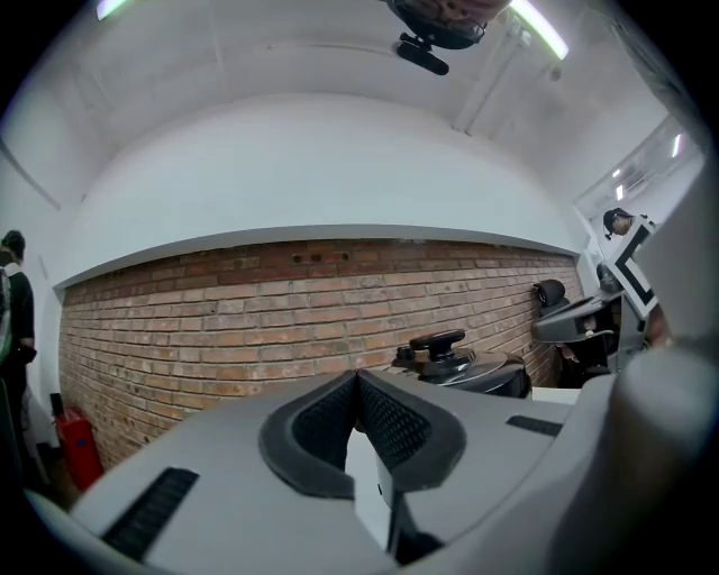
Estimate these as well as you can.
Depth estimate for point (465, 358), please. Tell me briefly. Estimated at 21.5 cm.
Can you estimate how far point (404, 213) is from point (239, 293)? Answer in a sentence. They're about 70.6 cm apart.
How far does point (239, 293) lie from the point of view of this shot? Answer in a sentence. It's about 57.8 cm away.
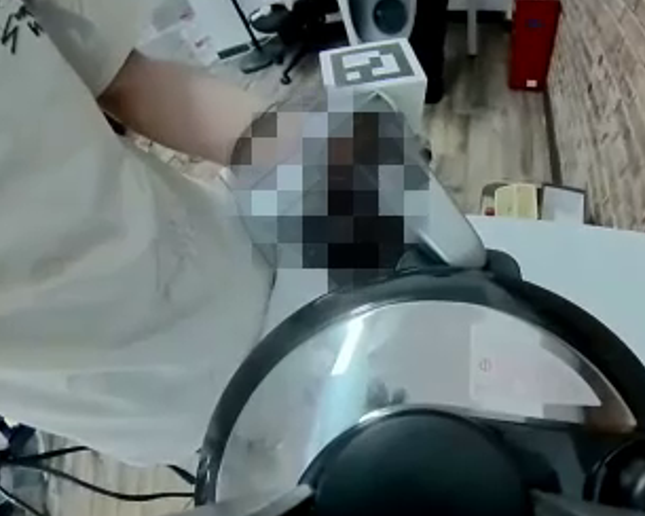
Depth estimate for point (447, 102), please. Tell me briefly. Estimated at 169.3 cm.
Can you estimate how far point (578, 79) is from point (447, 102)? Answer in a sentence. They're about 83.8 cm apart.
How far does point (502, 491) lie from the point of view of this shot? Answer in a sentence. It's about 6.7 cm away.
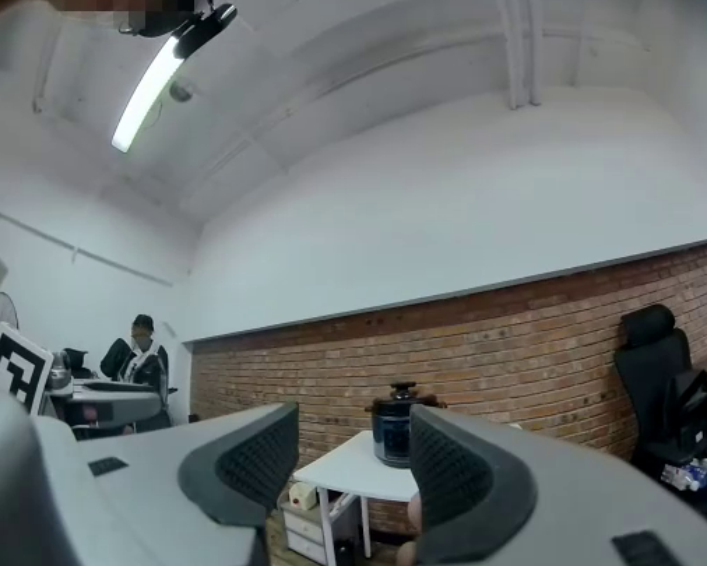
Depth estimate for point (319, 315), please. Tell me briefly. Estimated at 126.7 cm.
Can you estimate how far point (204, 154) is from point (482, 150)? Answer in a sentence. They're about 258.1 cm apart.
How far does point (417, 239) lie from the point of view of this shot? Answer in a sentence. It's about 114.1 cm away.
